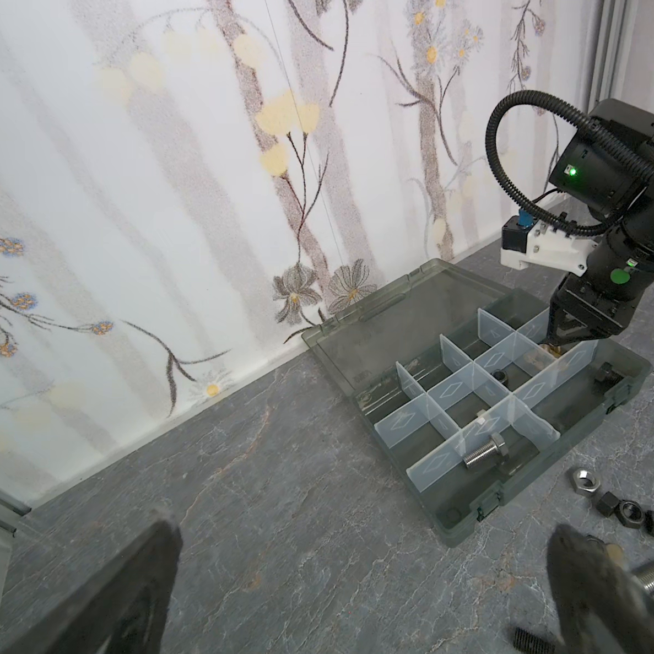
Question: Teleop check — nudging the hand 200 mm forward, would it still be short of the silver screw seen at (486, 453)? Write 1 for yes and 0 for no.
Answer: 1

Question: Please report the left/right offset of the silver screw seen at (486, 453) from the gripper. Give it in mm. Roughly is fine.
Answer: 142 mm right.

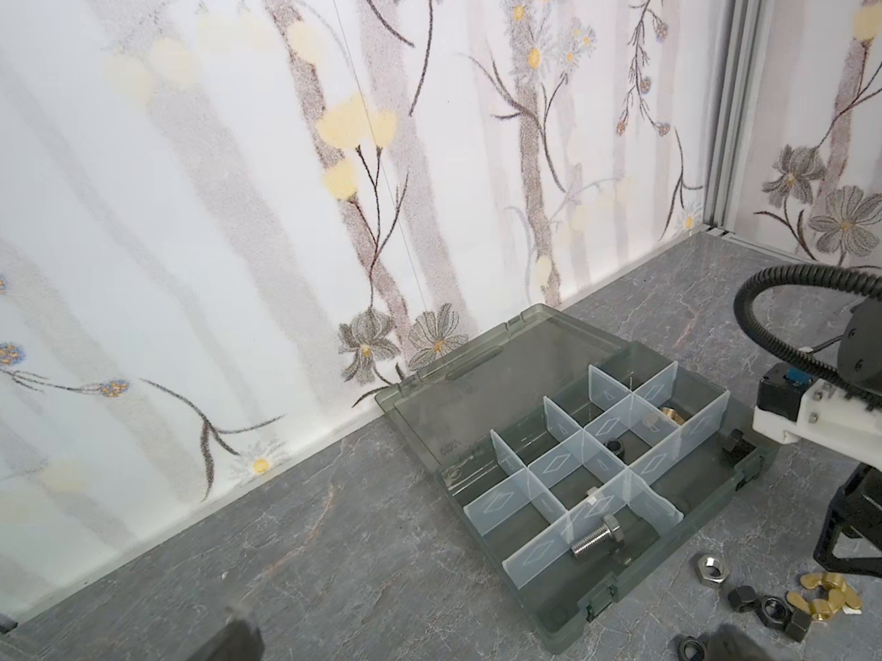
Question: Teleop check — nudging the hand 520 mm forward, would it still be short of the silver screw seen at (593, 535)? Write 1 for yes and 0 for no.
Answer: 0

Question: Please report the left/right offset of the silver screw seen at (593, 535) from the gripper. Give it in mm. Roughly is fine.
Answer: 108 mm right.

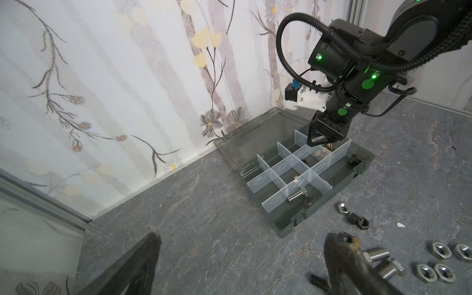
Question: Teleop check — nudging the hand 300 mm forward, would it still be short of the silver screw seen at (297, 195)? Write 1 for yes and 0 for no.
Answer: 0

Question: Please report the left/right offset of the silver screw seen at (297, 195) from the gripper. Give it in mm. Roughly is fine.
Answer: 141 mm right.

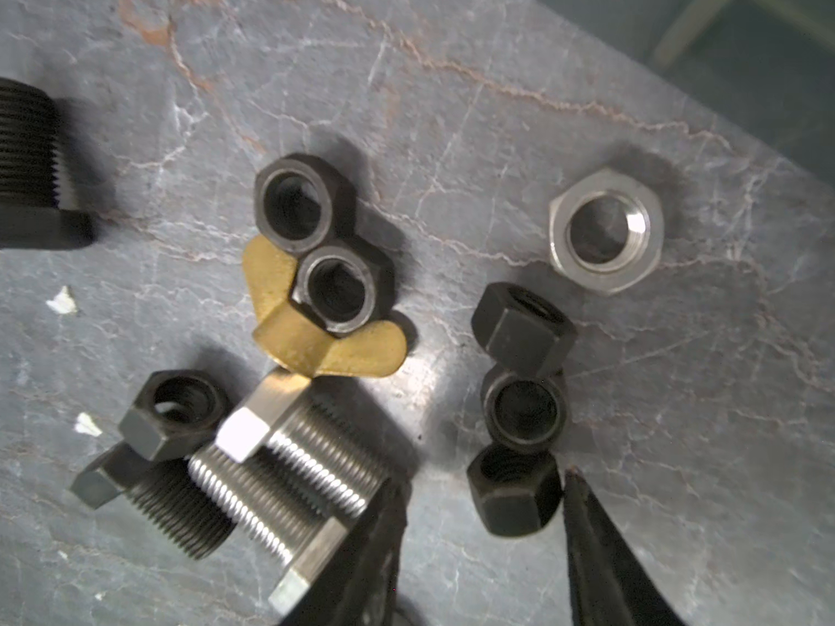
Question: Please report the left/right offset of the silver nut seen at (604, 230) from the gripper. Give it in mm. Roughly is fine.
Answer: 27 mm right.

